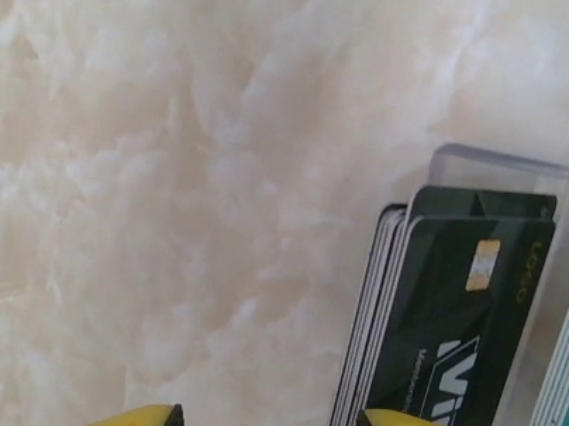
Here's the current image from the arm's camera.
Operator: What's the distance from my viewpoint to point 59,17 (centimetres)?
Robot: 25.8
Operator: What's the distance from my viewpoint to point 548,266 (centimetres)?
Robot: 16.2
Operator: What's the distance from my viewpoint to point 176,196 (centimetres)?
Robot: 23.1
